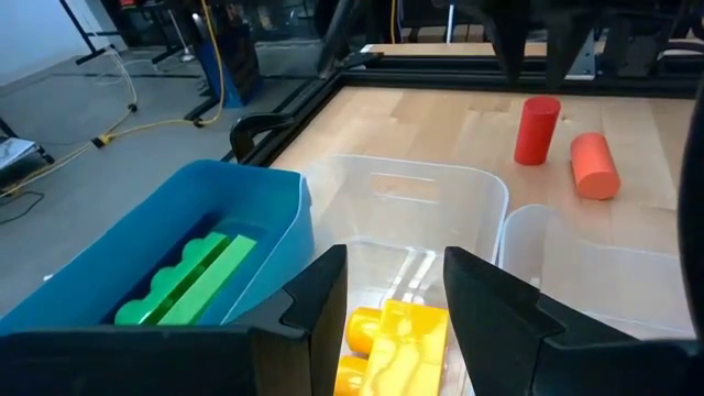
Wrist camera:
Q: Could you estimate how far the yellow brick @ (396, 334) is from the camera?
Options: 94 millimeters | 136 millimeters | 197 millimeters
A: 197 millimeters
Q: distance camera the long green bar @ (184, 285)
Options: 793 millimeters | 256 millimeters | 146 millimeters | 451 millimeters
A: 256 millimeters
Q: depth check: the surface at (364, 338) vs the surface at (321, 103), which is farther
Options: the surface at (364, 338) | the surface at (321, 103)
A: the surface at (321, 103)
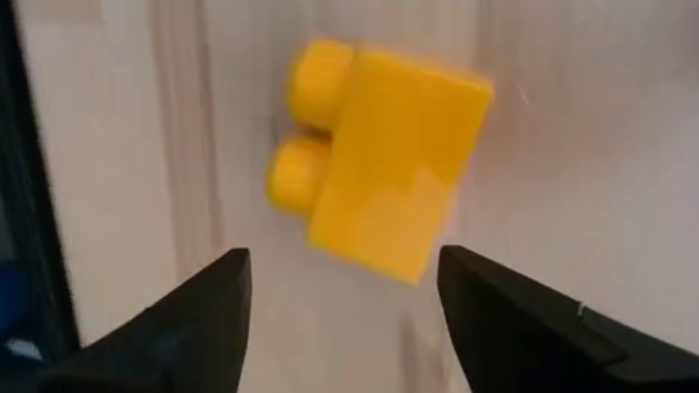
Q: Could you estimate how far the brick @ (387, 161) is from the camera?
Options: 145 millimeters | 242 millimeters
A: 145 millimeters
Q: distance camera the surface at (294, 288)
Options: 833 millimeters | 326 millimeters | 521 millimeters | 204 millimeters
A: 204 millimeters
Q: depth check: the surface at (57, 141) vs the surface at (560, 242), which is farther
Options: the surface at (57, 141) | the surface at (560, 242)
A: the surface at (57, 141)
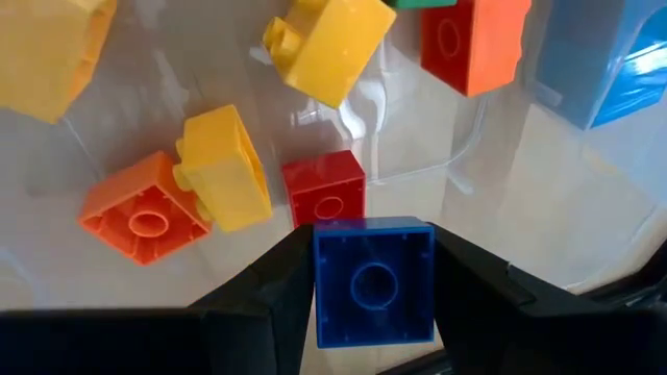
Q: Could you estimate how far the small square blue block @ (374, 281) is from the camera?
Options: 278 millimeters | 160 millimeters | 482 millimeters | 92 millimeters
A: 92 millimeters
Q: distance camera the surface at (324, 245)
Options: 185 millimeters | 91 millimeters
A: 91 millimeters
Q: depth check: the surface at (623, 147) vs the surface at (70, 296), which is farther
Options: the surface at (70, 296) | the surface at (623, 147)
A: the surface at (623, 147)
